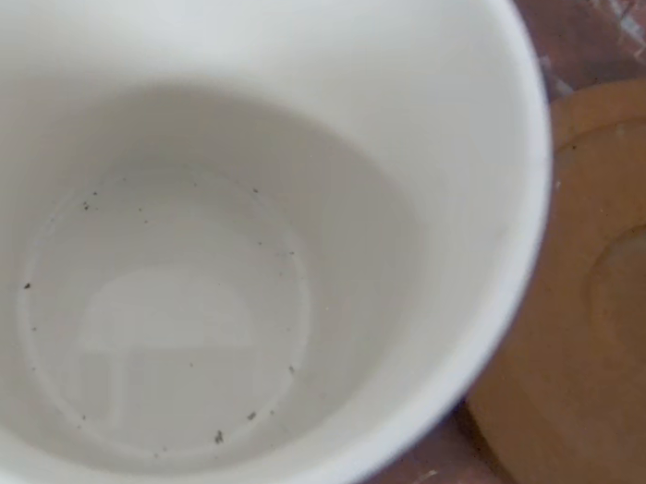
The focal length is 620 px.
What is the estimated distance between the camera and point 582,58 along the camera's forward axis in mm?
195

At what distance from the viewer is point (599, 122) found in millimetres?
182

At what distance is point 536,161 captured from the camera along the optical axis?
7.4cm

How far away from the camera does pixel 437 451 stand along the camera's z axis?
172 millimetres

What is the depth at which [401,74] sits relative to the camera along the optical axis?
0.307 ft

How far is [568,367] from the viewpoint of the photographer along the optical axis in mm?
172

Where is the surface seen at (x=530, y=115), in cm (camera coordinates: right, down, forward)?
(2.1, -1.3, 7.6)

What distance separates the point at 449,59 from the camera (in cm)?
8.6

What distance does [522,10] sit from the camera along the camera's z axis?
19.4 centimetres

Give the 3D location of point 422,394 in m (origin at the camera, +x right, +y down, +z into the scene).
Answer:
(0.008, 0.013, 0.064)

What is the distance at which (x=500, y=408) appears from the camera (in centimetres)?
16.7
